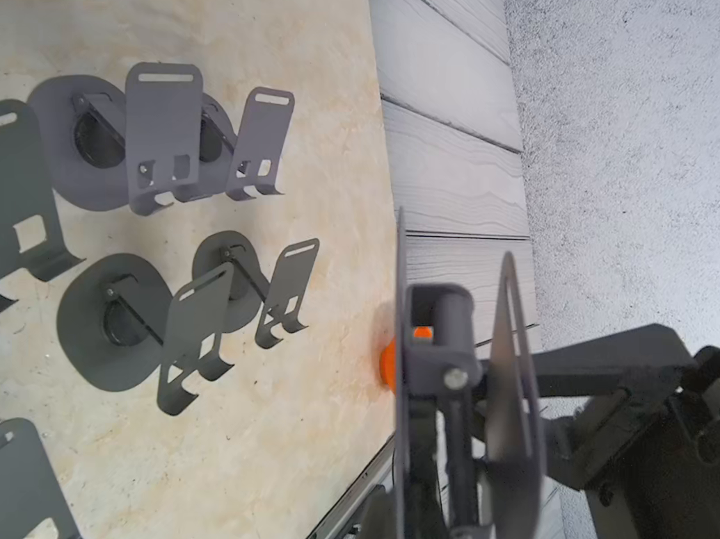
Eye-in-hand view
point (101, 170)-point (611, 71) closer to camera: point (101, 170)
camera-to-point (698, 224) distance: 608 mm
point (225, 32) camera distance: 429 mm
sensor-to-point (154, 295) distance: 340 mm
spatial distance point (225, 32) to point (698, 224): 632 mm
